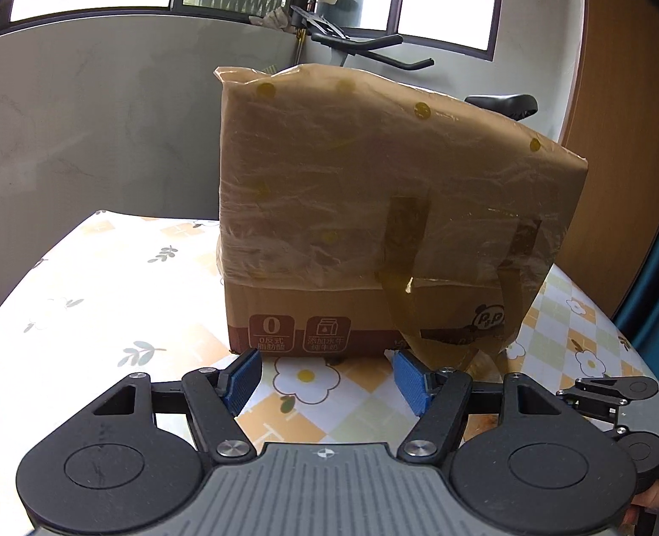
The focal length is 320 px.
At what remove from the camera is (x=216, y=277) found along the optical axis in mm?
362

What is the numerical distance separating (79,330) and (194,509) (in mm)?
318

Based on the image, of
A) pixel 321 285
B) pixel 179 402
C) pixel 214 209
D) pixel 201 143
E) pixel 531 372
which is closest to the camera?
pixel 179 402

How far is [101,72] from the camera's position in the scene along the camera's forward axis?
66.2 cm

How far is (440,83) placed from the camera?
1.100 metres

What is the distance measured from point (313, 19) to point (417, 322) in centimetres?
123.6

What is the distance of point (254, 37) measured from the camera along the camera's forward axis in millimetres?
1109

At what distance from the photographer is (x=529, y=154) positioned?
0.184m

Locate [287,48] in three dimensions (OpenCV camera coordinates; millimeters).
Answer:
(-207, -1092, 1289)

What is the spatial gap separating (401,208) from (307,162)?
6.7cm

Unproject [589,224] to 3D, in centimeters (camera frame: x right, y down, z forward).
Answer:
(58.4, -10.5, 53.1)

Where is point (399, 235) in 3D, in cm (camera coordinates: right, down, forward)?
(4.7, -2.2, 21.0)

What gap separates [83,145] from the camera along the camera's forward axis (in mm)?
737

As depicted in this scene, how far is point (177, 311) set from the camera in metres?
0.303

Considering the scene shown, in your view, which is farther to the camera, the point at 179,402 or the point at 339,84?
the point at 339,84

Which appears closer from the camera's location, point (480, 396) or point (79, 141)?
point (480, 396)

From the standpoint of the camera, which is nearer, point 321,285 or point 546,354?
point 321,285

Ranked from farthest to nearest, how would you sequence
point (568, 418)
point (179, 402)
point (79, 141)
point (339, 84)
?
point (79, 141), point (339, 84), point (179, 402), point (568, 418)

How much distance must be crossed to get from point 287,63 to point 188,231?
4.366 feet

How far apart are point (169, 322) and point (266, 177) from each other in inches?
7.75

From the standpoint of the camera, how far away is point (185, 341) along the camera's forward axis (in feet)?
0.893

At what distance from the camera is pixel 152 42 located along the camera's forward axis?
29.83 inches

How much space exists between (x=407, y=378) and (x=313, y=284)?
122mm
